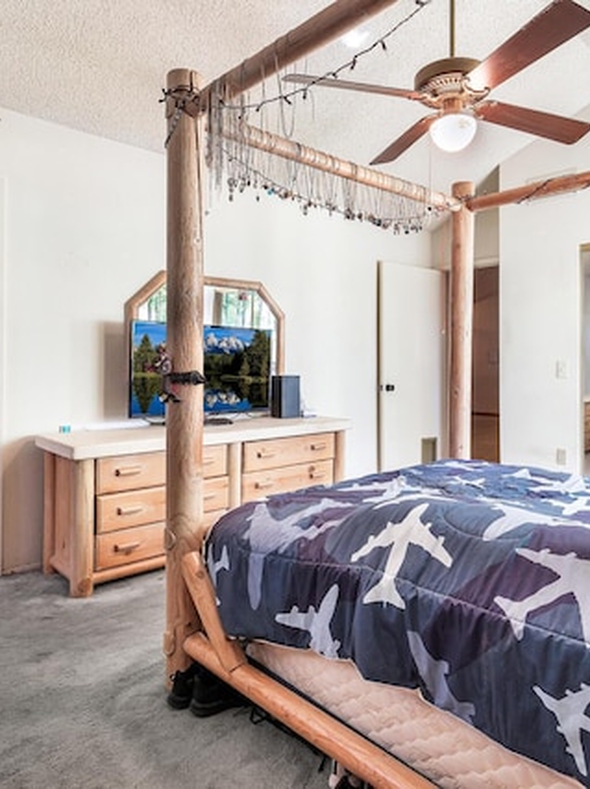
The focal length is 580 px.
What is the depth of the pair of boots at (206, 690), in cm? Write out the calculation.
Edge pixels: (171, 680), (245, 704)
Actual span ≈ 25.2 cm
Apparent span = √((245 − 171)² + (704 − 680)²) = 78 px
Depth = focal length × actual span ÷ apparent span = 580 × 25.2 ÷ 78 = 187.4 cm
